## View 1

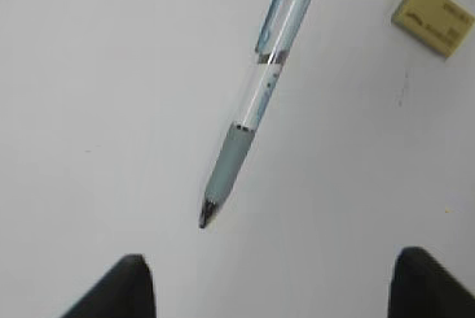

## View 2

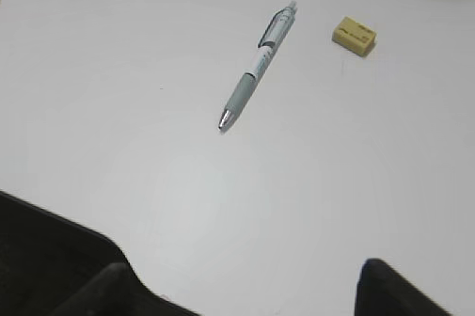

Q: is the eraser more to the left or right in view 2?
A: Right
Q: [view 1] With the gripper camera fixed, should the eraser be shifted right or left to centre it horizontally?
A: Left
